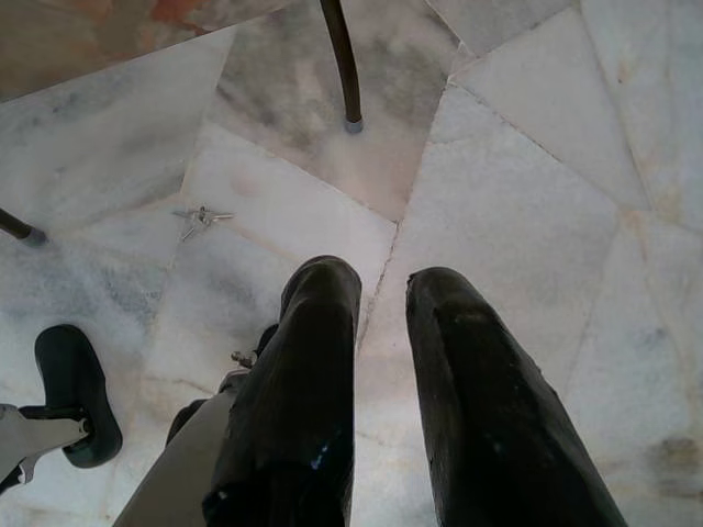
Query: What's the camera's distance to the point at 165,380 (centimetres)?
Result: Approximately 64.1 cm.
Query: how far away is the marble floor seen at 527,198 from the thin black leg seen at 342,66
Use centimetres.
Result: Approximately 35.0 cm.
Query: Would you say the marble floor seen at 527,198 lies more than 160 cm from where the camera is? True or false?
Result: false
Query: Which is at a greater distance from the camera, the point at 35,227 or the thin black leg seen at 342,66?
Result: The point at 35,227 is farther.
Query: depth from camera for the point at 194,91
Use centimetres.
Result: The camera is 65.2 cm from the point at 194,91.
